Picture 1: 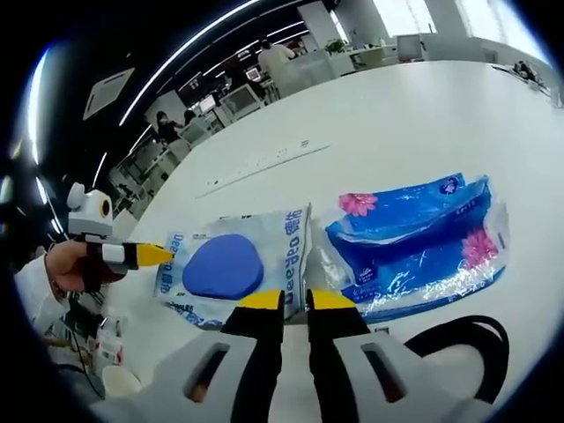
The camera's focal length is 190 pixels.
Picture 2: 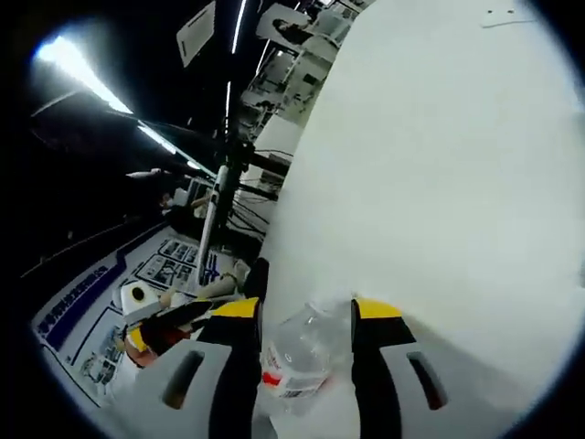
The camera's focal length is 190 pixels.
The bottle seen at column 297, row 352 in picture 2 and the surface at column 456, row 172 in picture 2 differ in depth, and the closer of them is the surface at column 456, row 172 in picture 2.
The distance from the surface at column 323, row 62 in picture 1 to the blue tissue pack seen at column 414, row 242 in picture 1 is 5 feet.
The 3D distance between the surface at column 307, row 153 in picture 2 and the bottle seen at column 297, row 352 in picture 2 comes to 1 foot.
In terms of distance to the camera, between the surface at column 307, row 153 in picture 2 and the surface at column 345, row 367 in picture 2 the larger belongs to the surface at column 307, row 153 in picture 2.
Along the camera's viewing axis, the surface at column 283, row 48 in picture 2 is 12 feet out.
